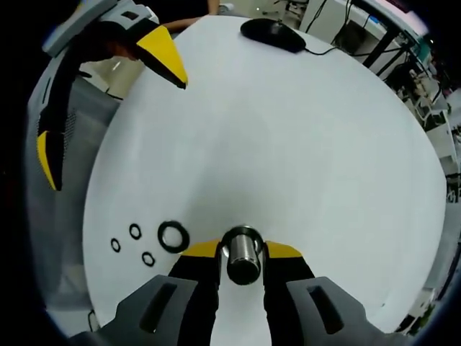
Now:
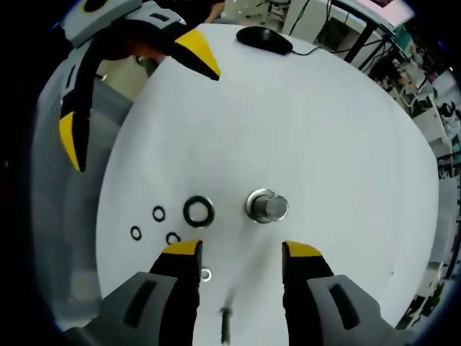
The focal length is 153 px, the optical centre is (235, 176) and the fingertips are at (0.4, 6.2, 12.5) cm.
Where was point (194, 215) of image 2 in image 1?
[167, 240]
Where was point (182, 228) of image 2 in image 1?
[157, 250]
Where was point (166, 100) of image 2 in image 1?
[150, 104]
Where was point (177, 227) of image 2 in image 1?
[152, 248]
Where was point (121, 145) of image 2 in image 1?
[105, 152]
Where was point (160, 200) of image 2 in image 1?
[136, 218]
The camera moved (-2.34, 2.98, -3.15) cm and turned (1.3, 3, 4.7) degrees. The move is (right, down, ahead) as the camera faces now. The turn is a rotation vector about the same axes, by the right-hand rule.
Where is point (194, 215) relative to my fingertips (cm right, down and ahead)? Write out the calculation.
Same point in image 1: (167, 240)
Lens distortion: too large to triangulate
Estimated depth: about 16.2 cm
Right of the camera: about -4.5 cm
Down from the camera: about 4.3 cm
Offset = (right, down, depth) - fingertips = (-4.5, 4.3, 16.2) - (0.4, 6.2, 12.5) = (-4.9, -1.9, 3.7) cm
Is that point where the fingertips would close? no
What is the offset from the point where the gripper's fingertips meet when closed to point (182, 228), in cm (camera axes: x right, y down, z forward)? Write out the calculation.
Same point in image 1: (157, 250)
Lens distortion: too large to triangulate
Estimated depth: about 15.9 cm
Right of the camera: about -5.9 cm
Down from the camera: about 5.9 cm
Offset = (right, down, depth) - fingertips = (-5.9, 5.9, 15.9) - (0.4, 6.2, 12.5) = (-6.3, -0.3, 3.4) cm
Is that point where the fingertips would close? no
